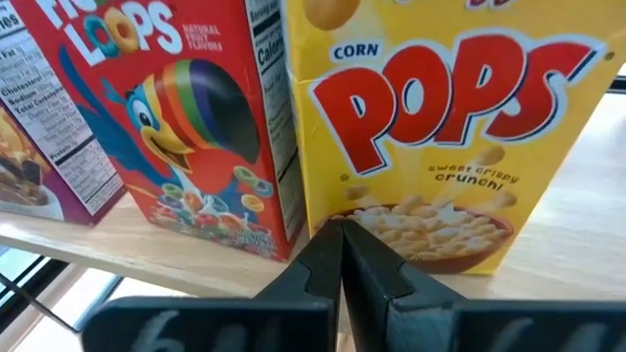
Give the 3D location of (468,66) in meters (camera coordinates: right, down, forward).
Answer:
(0.033, -0.024, 0.069)

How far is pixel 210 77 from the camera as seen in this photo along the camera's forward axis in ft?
0.277

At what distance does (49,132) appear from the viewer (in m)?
0.127

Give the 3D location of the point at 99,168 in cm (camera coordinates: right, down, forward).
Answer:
(-10.2, -0.4, 15.1)

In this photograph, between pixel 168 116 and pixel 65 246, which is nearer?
pixel 168 116

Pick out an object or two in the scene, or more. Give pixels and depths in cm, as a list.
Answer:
- red cereal box [165, 116]: 9.9 cm

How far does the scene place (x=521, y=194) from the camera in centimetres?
8.9

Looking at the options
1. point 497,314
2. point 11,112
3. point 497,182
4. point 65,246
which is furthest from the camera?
point 65,246

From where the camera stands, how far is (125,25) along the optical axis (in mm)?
82

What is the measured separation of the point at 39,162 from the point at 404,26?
0.145m

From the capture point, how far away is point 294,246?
137mm

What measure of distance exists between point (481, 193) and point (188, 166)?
9.4cm

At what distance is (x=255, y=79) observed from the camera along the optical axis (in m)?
0.082

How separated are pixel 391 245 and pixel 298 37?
0.258 feet

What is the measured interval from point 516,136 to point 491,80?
1.7cm

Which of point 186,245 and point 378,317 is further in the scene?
point 186,245

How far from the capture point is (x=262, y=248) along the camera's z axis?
0.132m

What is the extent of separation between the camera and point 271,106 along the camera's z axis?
9.1cm
